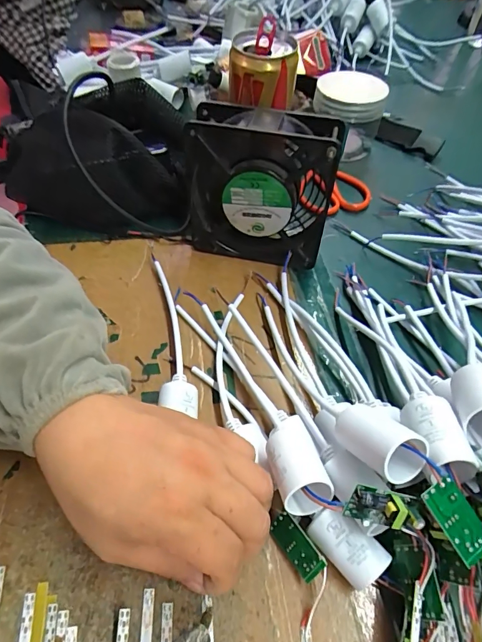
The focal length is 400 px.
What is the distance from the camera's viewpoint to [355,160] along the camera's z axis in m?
0.53

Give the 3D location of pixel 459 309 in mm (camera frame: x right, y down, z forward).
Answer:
(193, -9, 361)

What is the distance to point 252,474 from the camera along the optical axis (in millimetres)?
211

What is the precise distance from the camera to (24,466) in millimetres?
261

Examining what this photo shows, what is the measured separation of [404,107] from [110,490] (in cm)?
73.4

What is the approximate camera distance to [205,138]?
32.6 centimetres

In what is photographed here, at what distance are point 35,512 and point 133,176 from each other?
1.024ft

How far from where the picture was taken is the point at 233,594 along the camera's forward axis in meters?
0.22

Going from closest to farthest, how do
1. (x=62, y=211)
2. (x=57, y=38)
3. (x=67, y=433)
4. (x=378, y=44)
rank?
(x=67, y=433) → (x=62, y=211) → (x=378, y=44) → (x=57, y=38)

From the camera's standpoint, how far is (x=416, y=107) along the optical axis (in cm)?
68.7

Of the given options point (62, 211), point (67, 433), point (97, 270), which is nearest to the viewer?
point (67, 433)

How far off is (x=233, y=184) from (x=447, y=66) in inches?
25.71

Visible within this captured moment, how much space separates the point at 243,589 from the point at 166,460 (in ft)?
0.34

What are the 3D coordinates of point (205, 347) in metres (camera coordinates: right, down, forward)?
(-0.030, 0.024, 0.330)

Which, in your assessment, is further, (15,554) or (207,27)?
(207,27)

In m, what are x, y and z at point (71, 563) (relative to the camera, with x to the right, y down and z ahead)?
(-0.102, 0.146, 0.224)

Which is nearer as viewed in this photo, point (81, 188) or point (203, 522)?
point (203, 522)

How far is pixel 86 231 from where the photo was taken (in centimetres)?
42.4

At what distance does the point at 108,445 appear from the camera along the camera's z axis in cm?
18.9

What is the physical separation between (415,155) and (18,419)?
54.6 centimetres

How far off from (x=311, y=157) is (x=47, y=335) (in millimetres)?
227

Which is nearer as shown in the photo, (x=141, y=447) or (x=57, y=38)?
(x=141, y=447)

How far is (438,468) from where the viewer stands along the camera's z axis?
0.20 meters
